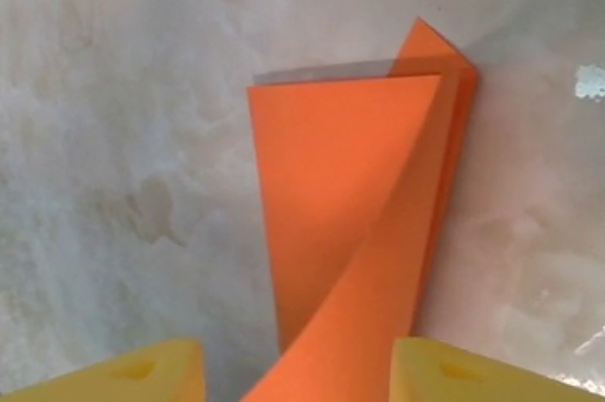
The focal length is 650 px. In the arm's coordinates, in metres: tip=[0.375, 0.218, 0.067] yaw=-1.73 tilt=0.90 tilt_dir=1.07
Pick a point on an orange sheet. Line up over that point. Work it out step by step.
Orange sheet: pixel (357, 154)
Going straight down, the gripper lands at: (508, 267)
Offset right in the image ≈ -0.037 m
Offset up in the image ≈ 0.018 m
Image right, in the arm's axes = (cos(yaw), sin(yaw)) = (cos(-1.73), sin(-1.73)) = (-0.159, -0.987)
Image up, in the arm's axes = (-sin(yaw), cos(yaw)) = (0.987, -0.159)
Move = offset right · image right + offset up · image up = -0.037 · (-0.159, -0.987) + 0.018 · (0.987, -0.159) = (0.024, 0.034) m
Target = tip + move = (0.375, 0.218) + (0.024, 0.034) = (0.399, 0.252) m
Distance to move = √(0.024² + 0.034²) = 0.042 m
Lined up before the move (within 0.02 m)? 0.042 ≥ 0.02, so no
